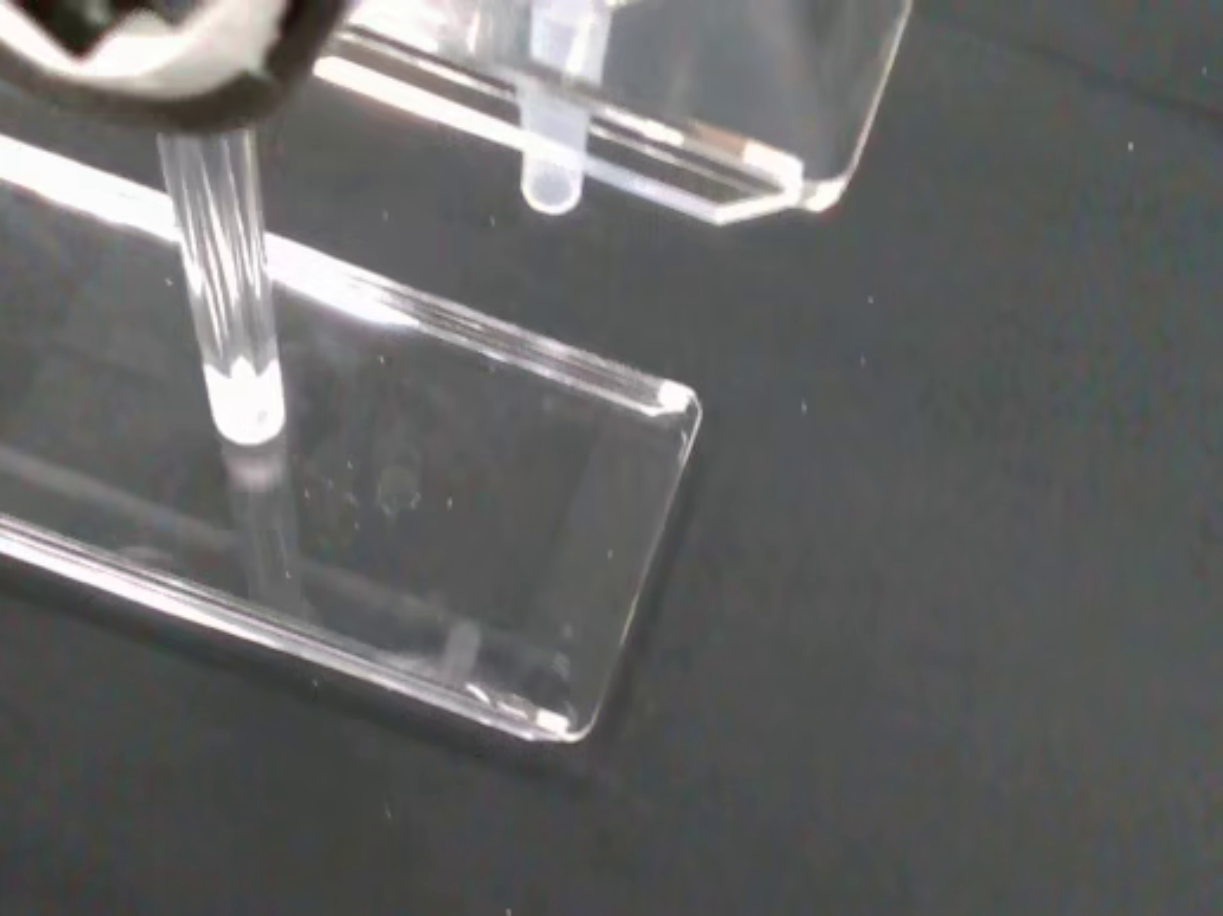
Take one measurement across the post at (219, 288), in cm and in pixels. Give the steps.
Real size ≈ 1.6 cm
Edge pixels: (188, 292), (270, 283)
Apparent size = √((270 - 188)² + (292 - 283)²) = 82 px
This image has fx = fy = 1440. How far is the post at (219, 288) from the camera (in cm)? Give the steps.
Depth = focal length · real size / apparent size = 1440 · 1.6 / 82 = 28.1 cm
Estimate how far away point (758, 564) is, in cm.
34.8
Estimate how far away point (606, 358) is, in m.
0.365
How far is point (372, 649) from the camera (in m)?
0.324
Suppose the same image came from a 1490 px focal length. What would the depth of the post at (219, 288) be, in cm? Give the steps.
Depth = focal length · real size / apparent size = 1490 · 1.6 / 82 = 29.1 cm
